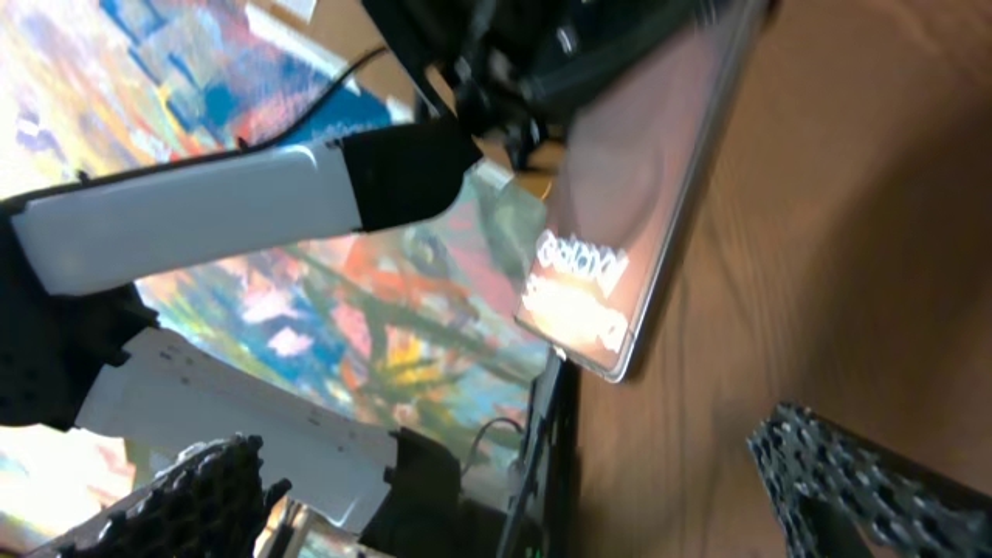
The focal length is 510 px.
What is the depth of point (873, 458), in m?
0.07
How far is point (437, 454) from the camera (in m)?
0.40
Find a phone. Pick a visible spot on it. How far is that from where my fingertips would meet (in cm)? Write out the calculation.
Where the fingertips would meet: pixel (489, 461), depth ≈ 9.5 cm
Phone: pixel (645, 134), depth ≈ 16.0 cm
Ahead = object depth − fingertip depth = 16.0 − 9.5 = 6.5 cm
Right of the fingertips ≈ 5.0 cm
Down from the fingertips ≈ -8.0 cm
Distance = √(ahead² + right² + down²) = √(6.5² + 5.0² + (-8.0)²) = 11.5 cm
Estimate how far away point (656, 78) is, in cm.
16.2
